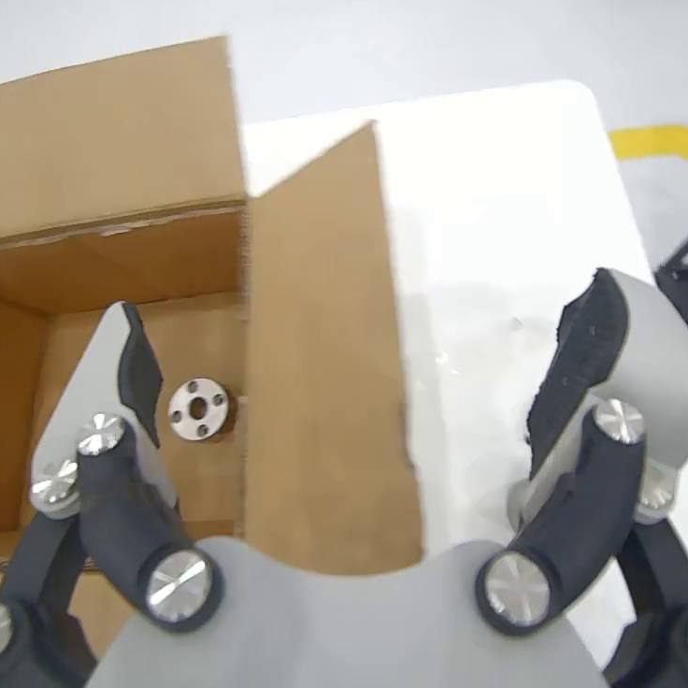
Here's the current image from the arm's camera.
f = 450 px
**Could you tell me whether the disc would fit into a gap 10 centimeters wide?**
yes

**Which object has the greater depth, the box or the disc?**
disc

